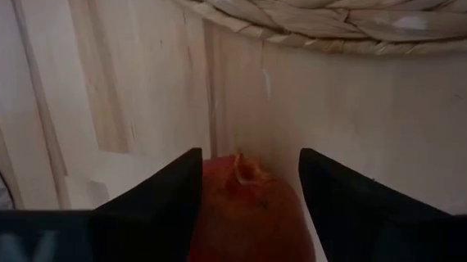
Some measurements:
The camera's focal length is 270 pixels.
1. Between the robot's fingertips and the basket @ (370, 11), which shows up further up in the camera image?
the basket @ (370, 11)
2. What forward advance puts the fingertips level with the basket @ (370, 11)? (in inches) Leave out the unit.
1.1
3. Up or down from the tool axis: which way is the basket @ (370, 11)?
up
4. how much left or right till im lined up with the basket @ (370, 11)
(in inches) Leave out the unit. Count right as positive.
2.0
